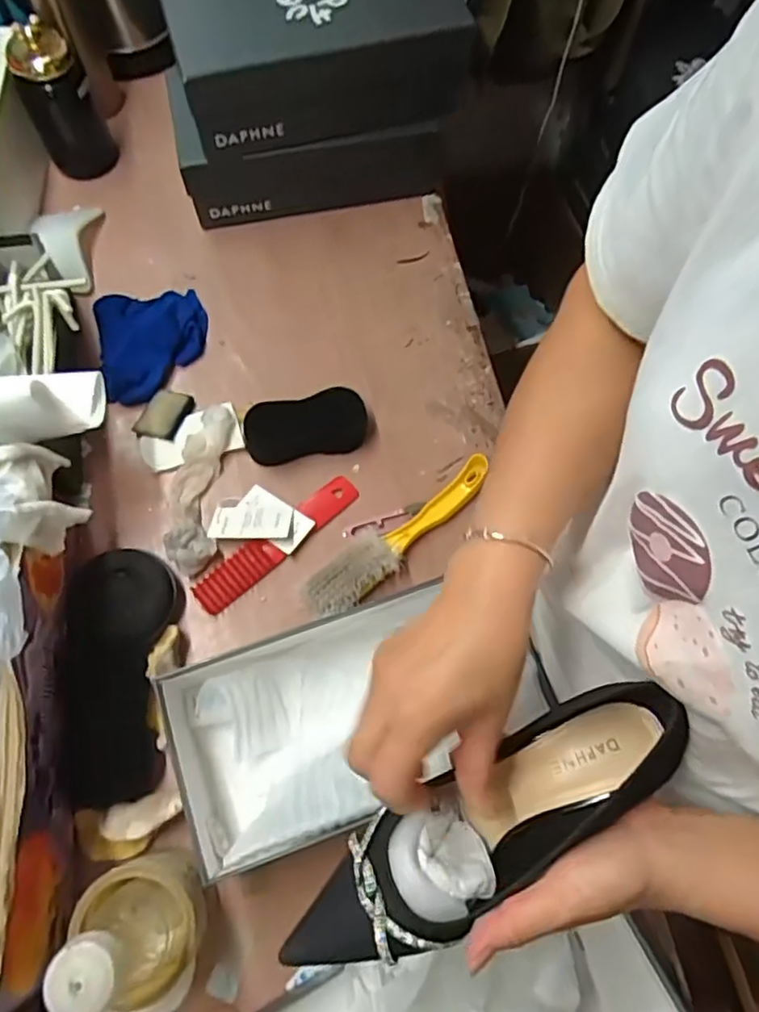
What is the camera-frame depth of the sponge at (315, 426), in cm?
65.9
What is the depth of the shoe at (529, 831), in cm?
34.9
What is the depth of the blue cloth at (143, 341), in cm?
68.6
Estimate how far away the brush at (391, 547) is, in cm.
61.3
